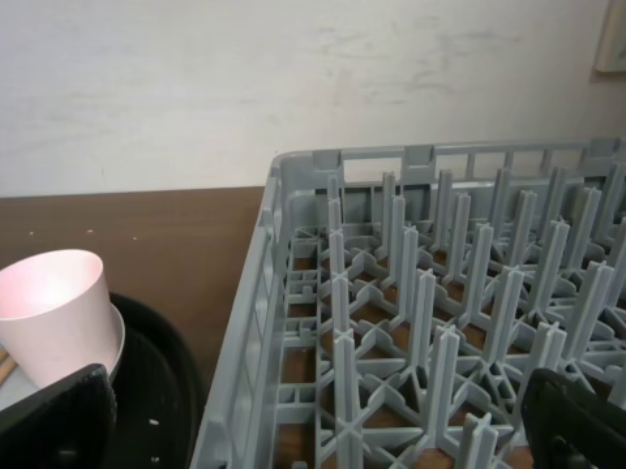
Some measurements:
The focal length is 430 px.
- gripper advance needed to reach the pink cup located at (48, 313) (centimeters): 14.2
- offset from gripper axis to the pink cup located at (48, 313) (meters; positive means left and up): (0.163, -0.081)
